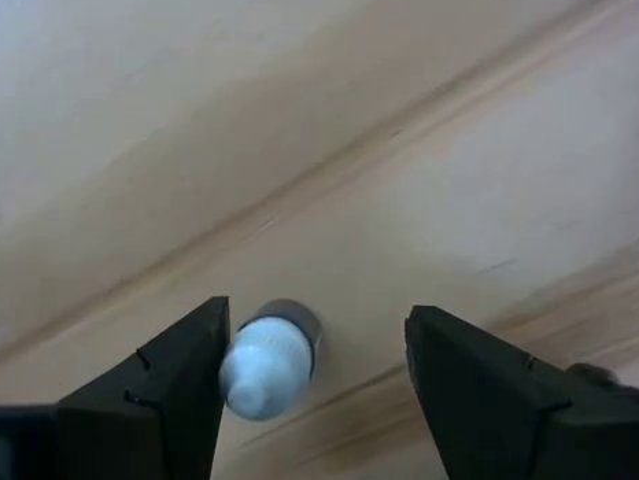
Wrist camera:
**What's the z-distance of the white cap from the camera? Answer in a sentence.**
Looking through the camera, the white cap is about 8.2 cm away.

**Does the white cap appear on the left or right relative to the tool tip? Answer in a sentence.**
With the gripper as reference, the white cap sits to the left.

